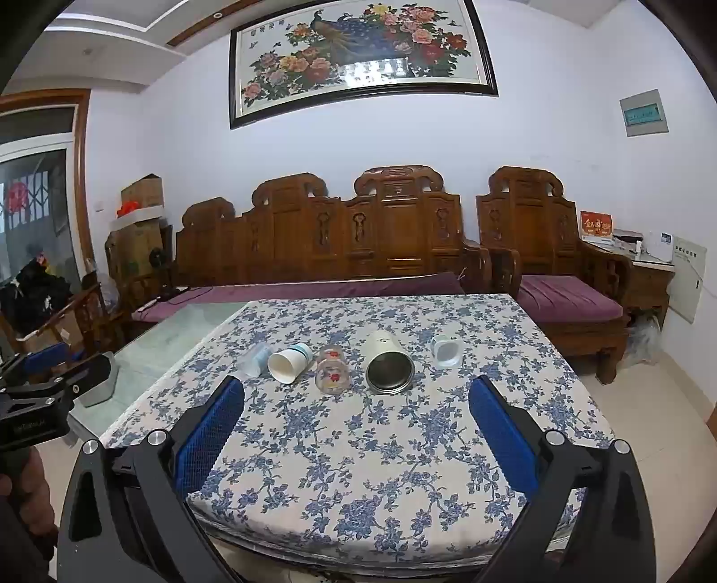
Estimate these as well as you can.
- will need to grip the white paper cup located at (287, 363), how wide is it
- 0.06m.
